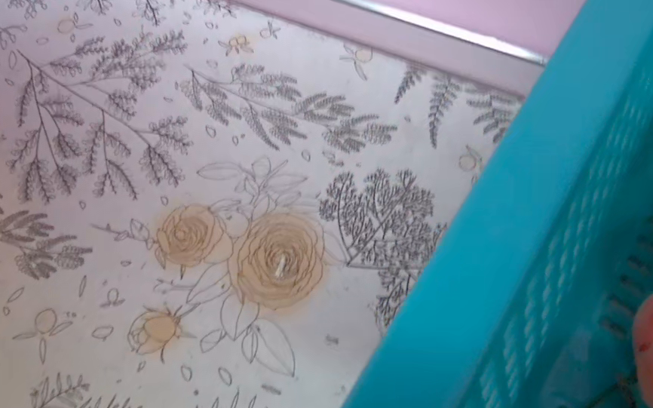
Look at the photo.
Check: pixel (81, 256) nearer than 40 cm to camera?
Yep

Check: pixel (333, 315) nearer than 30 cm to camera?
Yep

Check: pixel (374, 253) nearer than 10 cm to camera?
Nope

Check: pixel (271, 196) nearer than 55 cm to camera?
Yep

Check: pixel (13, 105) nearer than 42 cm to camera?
Yep

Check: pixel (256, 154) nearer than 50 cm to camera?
Yep

